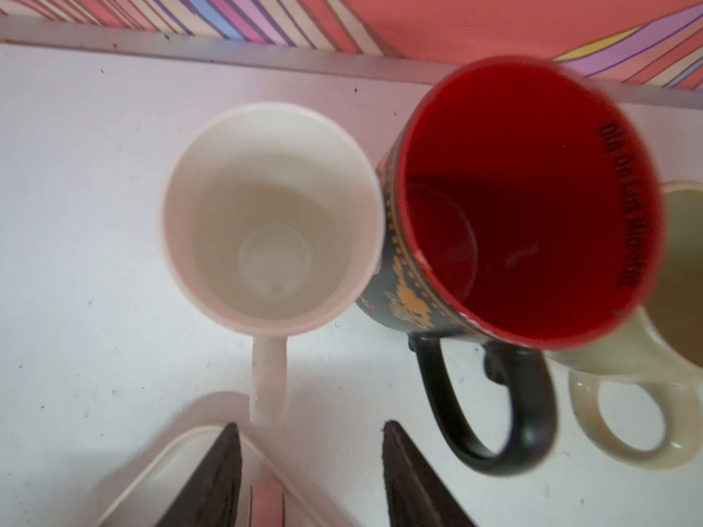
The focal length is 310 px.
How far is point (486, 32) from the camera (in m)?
0.242
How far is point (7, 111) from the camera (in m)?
0.209
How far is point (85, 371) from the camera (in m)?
0.189
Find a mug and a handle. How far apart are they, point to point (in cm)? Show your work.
Mug: at (274, 147), depth ≈ 12.7 cm
Handle: at (516, 369), depth ≈ 11.2 cm
Difference across the image ≈ 12.2 cm
Depth difference = 12.7 - 11.2 = 1.5 cm
Total distance = sqrt(difference across the image^2 + depth difference^2) = sqrt(12.2^2 + 1.5^2) = 12.3 cm
